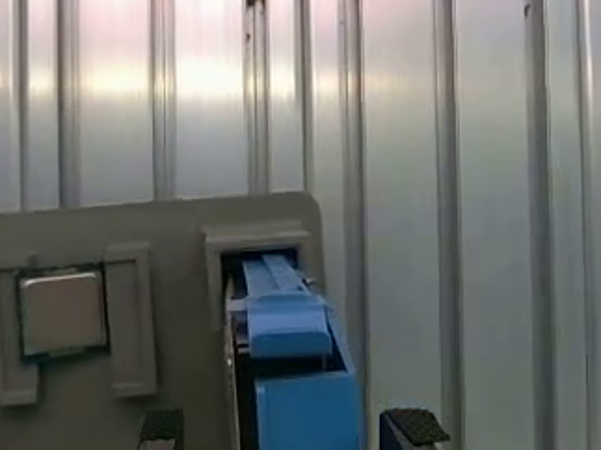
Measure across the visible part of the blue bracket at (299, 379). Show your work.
Real span ≈ 2.0 cm
Edges: (256, 386), (352, 371)
Span in the image = √((352 − 256)² + (386 − 371)²) = 97 px
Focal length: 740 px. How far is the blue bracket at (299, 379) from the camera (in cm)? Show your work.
Distance from the camera = focal length × real span ÷ span in the image = 740 × 2.0 ÷ 97 = 15.3 cm
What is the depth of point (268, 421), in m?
0.150
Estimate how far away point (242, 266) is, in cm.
25.2
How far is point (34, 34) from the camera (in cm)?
31.3
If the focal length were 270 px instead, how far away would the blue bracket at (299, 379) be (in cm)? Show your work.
Distance from the camera = focal length × real span ÷ span in the image = 270 × 2.0 ÷ 97 = 5.6 cm
